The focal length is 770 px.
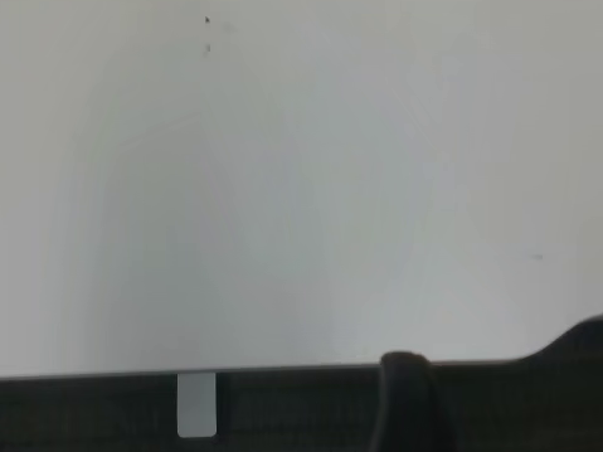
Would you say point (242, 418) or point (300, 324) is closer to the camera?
point (300, 324)

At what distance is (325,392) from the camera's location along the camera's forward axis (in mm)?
1198

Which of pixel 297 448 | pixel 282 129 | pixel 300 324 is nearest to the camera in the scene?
pixel 300 324

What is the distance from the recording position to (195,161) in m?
0.504

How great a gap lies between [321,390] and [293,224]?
0.753m

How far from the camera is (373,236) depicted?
1.607 ft

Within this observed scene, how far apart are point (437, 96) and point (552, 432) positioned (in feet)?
2.709

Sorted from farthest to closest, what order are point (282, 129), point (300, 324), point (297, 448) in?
point (297, 448), point (282, 129), point (300, 324)

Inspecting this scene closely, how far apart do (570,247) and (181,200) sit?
24.8 cm

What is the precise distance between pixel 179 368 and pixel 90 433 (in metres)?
0.788

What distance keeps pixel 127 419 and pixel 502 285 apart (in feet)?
2.770

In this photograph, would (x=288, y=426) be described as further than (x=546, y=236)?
Yes

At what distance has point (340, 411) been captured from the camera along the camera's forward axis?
3.903 feet

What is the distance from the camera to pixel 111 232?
0.489m

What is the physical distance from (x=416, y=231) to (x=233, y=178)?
12.3cm

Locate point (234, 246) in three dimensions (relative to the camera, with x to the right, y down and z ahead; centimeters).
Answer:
(-4.2, 1.3, 48.7)

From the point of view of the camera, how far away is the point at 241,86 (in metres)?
0.522

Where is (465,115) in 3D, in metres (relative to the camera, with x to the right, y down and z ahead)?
(0.109, -0.074, 0.516)

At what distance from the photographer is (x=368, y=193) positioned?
0.499 metres

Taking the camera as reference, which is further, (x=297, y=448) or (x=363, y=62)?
(x=297, y=448)

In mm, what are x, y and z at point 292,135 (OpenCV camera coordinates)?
(-6, -60, 511)

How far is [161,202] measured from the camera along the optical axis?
1.626ft

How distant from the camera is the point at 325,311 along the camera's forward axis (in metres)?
0.474
